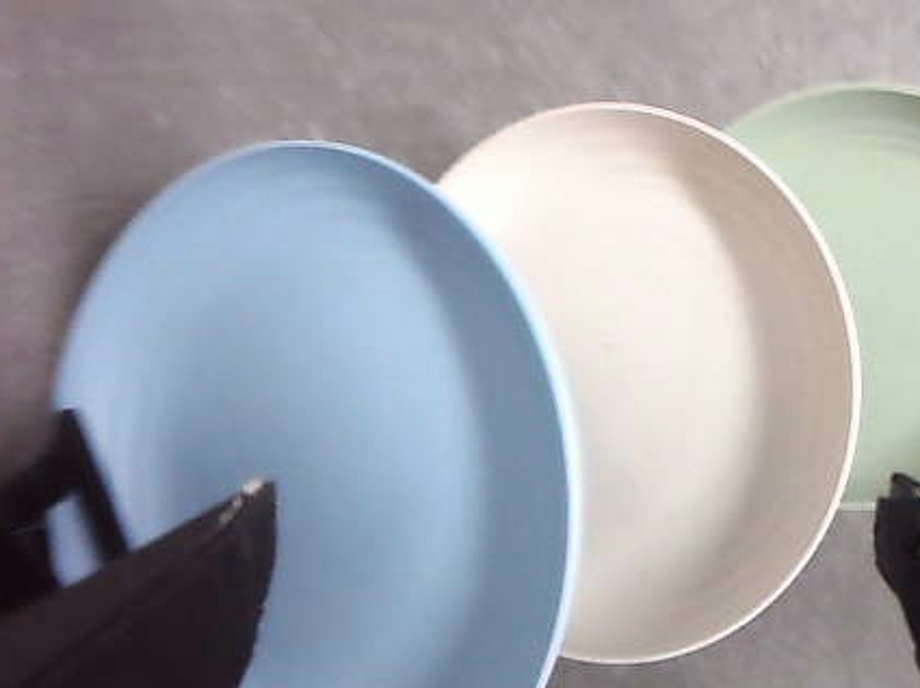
With the gripper at the image centre, which of its sides is less likely to bump the blue plate located at [297, 323], left or right?
=> Right
Suppose the blue plate located at [297, 323] moved straight down the image without any sideways drift. Would it end up in the right half of the frame?
=> No
